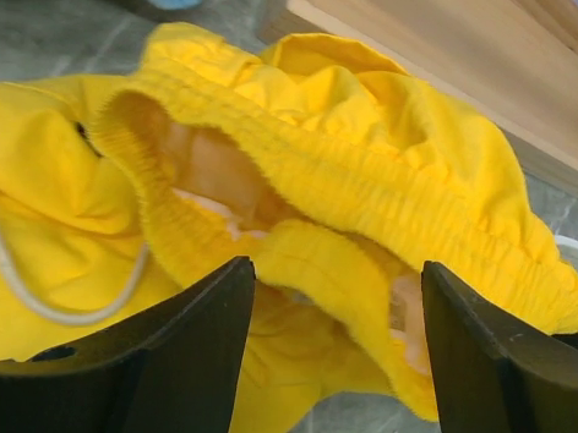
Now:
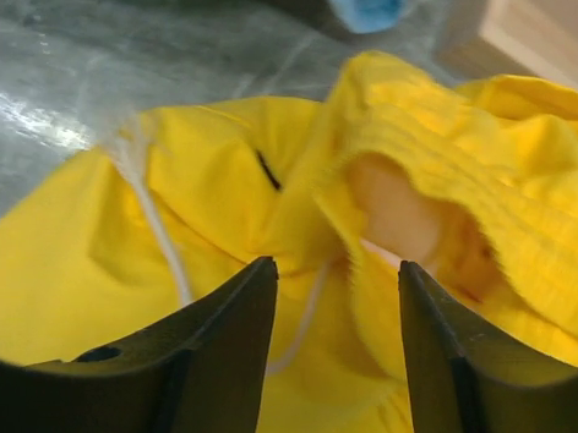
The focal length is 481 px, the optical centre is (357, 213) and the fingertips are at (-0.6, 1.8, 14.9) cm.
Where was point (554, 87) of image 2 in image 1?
[338, 40]
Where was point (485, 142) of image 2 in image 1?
[267, 89]
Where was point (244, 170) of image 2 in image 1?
[61, 139]
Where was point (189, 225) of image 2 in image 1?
[7, 194]
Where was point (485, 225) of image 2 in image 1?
[249, 148]
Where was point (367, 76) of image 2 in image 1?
[153, 37]
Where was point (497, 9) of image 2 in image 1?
out of view
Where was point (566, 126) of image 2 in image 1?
[349, 73]
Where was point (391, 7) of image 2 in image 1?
out of view
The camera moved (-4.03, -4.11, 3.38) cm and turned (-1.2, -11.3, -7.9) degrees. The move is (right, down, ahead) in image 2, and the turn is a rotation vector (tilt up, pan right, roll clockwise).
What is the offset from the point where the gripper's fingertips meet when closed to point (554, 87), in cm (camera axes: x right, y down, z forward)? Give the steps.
Match in image 1: (338, 40)
Lens distortion: small
With the camera's turn undone = (338, 40) rotated by (1.2, 11.3, 7.9) degrees = (459, 31)
Parallax in x = 459 - 554 = -95 px
Pixels from centre = 459 - 357 = 102 px
Depth = (focal length * move right - pixels from centre * move ahead) / parallax = (481 * (-4.03) - 102 * 3.38) / (-95) = (-1938.43 - 344.76) / (-95) = -2283.19 / (-95) = 24.0 cm
Right of the camera = (x - centre x) * depth / focal length = (554 - 357) * 24.0 / 481 = 9.8 cm
Down from the camera = (y - centre y) * depth / focal length = (87 - 213) * 24.0 / 481 = -6.3 cm
Offset = (right, down, depth) - fingertips = (9.8, -6.3, 24.0) - (-0.6, 1.8, 14.9) = (10.4, -8.1, 9.1) cm
Between the fingers? no
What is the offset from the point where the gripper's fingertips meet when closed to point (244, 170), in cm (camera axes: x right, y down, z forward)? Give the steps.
Match in image 1: (61, 139)
Lens distortion: small
With the camera's turn undone = (61, 139) rotated by (1.2, 11.3, 7.9) degrees = (190, 105)
Parallax in y = 105 - 170 = -65 px
Pixels from centre = 105 - 213 = -108 px
Depth = (focal length * move down - pixels from centre * move ahead) / parallax = (481 * (-4.11) - (-108) * 3.38) / (-65) = (-1976.91 - (-365.04)) / (-65) = -1611.87 / (-65) = 24.8 cm
Right of the camera = (x - centre x) * depth / focal length = (244 - 357) * 24.8 / 481 = -5.8 cm
Down from the camera = (y - centre y) * depth / focal length = (170 - 213) * 24.8 / 481 = -2.2 cm
Offset = (right, down, depth) - fingertips = (-5.8, -2.2, 24.8) - (-0.6, 1.8, 14.9) = (-5.2, -4.0, 9.9) cm
Between the fingers? no
